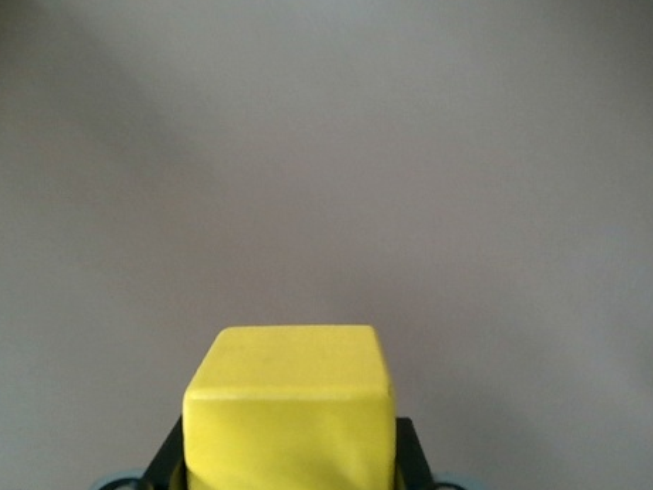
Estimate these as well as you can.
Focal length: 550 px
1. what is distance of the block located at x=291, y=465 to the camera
Roughly 5.1 inches from the viewpoint.
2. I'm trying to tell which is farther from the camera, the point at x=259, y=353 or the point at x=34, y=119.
The point at x=34, y=119 is farther.
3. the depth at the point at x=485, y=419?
Roughly 17.5 inches from the viewpoint.
